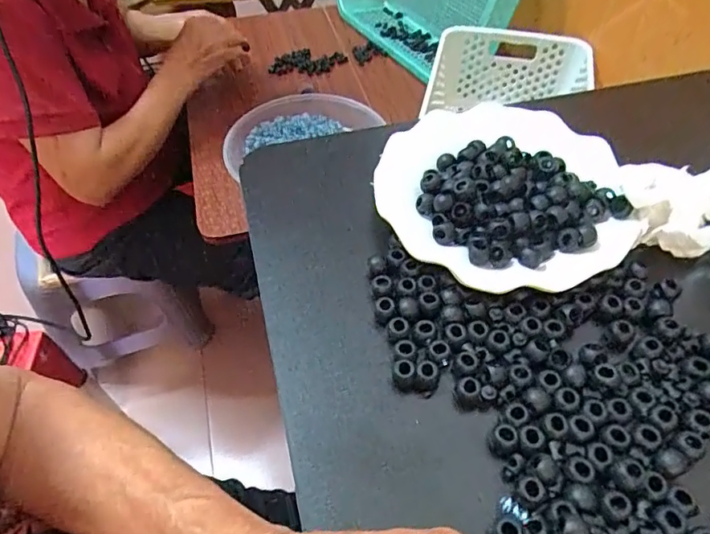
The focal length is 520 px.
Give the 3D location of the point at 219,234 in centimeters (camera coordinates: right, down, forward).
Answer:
(-17.4, -4.2, 66.9)

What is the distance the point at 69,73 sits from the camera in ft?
2.38

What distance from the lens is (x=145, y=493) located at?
24.4cm

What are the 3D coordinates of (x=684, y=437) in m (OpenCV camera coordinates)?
(0.172, 0.089, 0.272)

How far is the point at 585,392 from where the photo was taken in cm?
28.9

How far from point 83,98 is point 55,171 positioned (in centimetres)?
10.8

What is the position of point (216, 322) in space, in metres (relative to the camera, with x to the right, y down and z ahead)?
(-0.298, 0.120, 1.120)

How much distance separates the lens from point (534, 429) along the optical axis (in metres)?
0.28

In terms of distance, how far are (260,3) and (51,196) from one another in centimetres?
73.4

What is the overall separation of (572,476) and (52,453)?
266 millimetres

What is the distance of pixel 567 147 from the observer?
0.40 meters

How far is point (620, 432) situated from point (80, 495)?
0.917ft

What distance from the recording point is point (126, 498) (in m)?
0.25

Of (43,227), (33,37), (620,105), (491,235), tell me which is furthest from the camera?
(43,227)

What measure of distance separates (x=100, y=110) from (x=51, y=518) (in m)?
0.63

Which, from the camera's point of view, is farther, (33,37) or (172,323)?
(172,323)

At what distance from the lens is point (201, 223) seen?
69.0 centimetres

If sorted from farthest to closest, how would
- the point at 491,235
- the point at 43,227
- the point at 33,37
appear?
the point at 43,227
the point at 33,37
the point at 491,235

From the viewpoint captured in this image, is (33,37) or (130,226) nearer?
(33,37)

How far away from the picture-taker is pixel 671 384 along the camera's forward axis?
29.4cm

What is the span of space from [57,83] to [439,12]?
0.72 metres

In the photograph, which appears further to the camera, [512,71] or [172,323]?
[172,323]

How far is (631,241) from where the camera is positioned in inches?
13.42
